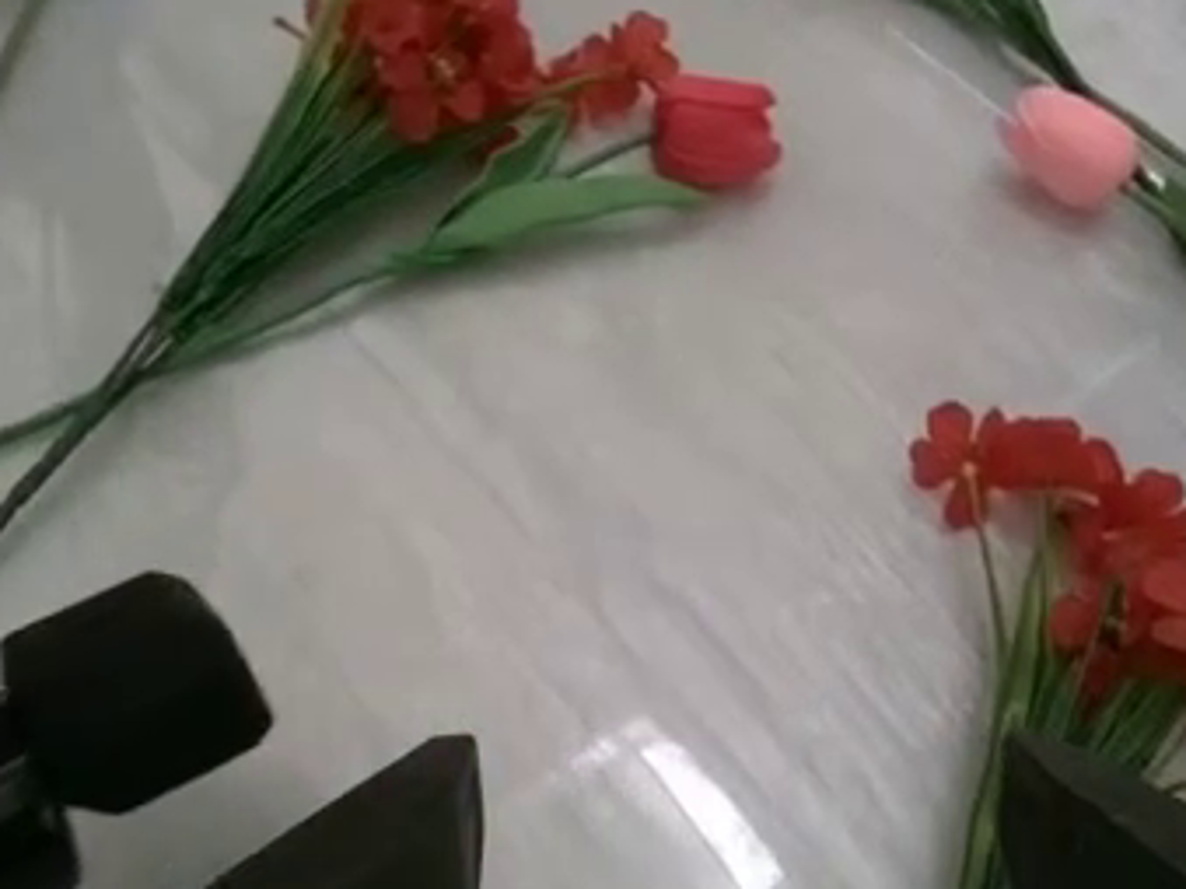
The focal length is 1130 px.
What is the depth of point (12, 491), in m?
0.323
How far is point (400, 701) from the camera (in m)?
0.306
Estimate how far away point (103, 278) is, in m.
0.364
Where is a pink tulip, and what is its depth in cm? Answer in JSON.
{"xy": [1068, 145], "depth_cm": 38.7}
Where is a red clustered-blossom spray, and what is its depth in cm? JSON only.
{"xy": [1177, 572], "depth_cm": 29.4}
